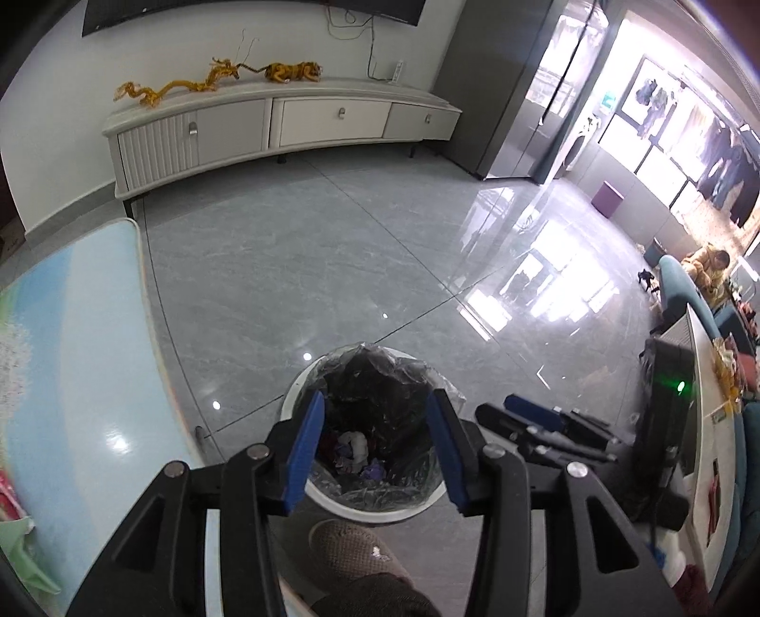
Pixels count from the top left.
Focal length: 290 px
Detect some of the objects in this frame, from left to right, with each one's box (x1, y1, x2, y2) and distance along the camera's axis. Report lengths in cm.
- white trash can: [280, 344, 464, 524]; 38.8 cm
- black trash bag: [295, 343, 465, 512]; 43.7 cm
- brown slipper: [309, 519, 412, 585]; 39.4 cm
- purple stool: [591, 181, 624, 219]; 227.1 cm

